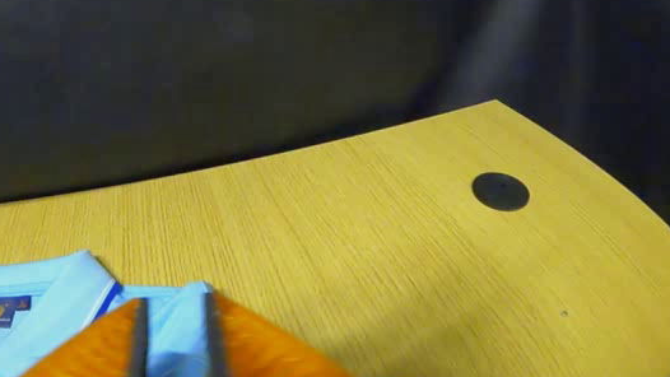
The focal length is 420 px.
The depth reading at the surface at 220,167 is 0.351 m.
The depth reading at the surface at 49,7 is 0.198 m.
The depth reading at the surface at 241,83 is 0.317 m.
